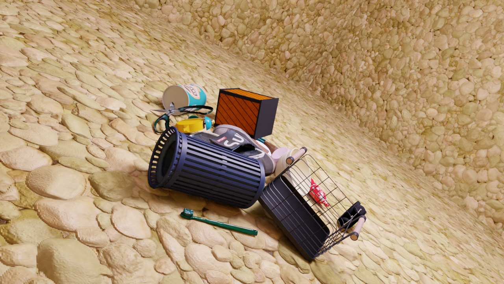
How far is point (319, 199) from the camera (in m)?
0.838
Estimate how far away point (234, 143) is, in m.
0.991
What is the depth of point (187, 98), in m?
1.210
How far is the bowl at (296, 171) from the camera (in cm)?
115.1
